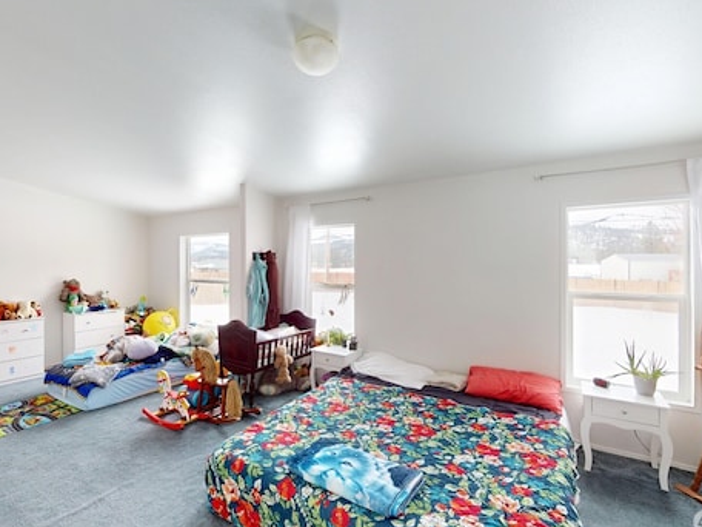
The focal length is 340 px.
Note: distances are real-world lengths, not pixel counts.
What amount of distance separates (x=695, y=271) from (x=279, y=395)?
12.3 ft

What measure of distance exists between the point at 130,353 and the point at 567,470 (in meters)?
4.33

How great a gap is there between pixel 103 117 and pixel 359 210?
101 inches

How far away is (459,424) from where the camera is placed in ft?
7.85

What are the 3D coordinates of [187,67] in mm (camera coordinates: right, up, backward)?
(-962, 1137, -1858)

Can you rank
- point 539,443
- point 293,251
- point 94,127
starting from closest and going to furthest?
1. point 539,443
2. point 94,127
3. point 293,251

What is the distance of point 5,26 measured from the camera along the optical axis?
1606mm

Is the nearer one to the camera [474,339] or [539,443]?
[539,443]

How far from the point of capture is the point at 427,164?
3.16 m

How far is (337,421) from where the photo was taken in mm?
2331

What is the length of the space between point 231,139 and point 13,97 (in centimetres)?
155

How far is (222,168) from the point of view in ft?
11.2

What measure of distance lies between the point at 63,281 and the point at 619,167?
21.9 feet

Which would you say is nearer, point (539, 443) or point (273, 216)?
point (539, 443)

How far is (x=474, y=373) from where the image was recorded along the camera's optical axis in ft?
10.1

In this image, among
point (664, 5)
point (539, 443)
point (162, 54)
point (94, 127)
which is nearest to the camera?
point (664, 5)

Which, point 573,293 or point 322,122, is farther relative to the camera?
point 573,293

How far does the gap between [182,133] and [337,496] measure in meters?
2.76

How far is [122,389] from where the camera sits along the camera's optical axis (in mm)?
3472

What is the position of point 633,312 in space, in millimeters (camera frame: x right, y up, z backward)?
(2206, -384, -2902)

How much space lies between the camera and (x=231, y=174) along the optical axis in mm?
3567

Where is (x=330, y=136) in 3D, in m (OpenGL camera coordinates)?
(-0.19, 0.99, -2.62)

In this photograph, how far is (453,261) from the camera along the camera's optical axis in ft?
11.3
